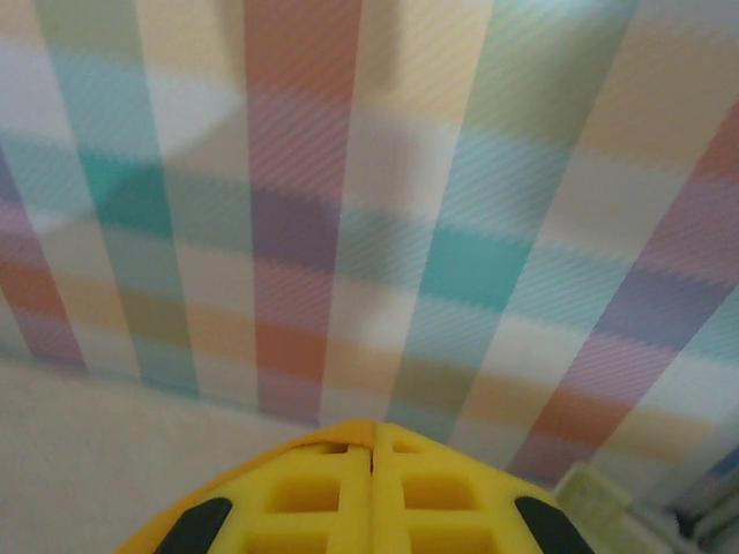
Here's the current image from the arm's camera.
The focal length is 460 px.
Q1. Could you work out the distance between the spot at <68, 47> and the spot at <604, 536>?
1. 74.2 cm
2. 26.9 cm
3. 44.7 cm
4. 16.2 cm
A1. 1

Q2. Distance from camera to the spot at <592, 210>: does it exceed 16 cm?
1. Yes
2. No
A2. 1

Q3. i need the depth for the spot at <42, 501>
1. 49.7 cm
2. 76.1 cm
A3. 1

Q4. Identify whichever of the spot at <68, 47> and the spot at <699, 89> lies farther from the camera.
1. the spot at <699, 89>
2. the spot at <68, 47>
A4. 2

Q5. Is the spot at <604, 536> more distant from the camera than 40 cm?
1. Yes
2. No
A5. 1

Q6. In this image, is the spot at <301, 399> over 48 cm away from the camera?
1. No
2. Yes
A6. 2

